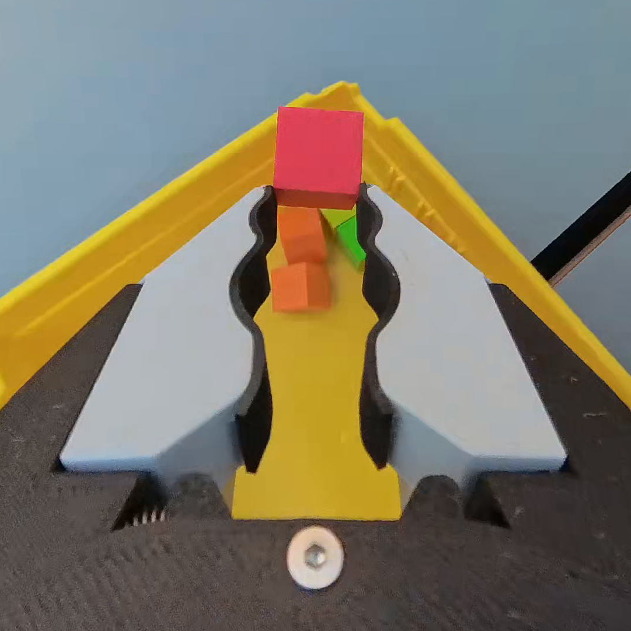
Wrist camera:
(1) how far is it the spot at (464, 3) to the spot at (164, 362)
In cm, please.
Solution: About 36.7 cm
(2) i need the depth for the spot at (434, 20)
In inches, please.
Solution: About 12.5 in
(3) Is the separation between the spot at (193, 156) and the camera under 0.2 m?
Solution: No
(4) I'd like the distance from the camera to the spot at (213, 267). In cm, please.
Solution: About 9.9 cm
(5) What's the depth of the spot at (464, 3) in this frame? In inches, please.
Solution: About 12.5 in
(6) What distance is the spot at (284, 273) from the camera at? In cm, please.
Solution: About 29.1 cm
